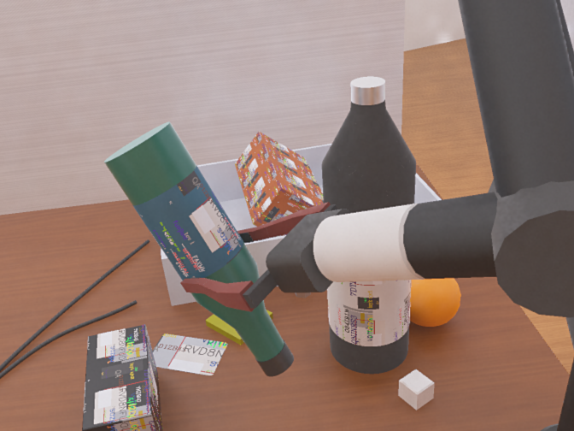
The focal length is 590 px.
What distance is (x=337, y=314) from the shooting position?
625mm

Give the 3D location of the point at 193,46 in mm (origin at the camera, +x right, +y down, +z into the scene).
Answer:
(-170, -307, 1060)

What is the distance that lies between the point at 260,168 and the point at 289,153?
0.086 metres

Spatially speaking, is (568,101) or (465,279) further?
(465,279)

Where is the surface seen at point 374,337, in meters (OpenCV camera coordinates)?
(0.091, 0.126, 0.618)

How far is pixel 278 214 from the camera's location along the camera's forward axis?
786 mm

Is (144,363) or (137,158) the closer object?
(137,158)

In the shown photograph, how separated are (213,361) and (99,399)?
6.43 inches

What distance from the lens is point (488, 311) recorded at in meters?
0.720

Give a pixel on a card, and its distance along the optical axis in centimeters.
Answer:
[188, 354], 68.7 centimeters

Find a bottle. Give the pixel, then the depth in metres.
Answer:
[360,185], 0.529 metres

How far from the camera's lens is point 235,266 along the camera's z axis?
46.7 centimetres

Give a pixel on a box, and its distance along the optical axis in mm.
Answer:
(121, 382), 555 mm

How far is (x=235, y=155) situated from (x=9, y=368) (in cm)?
62.4

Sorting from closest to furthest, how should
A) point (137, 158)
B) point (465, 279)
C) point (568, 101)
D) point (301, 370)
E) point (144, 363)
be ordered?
1. point (568, 101)
2. point (137, 158)
3. point (144, 363)
4. point (301, 370)
5. point (465, 279)

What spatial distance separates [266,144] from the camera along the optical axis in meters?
0.870

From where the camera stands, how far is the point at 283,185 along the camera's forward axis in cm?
77.5

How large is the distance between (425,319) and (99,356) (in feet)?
1.175

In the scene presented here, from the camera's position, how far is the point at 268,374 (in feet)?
1.685

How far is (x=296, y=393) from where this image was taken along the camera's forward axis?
62.7 centimetres
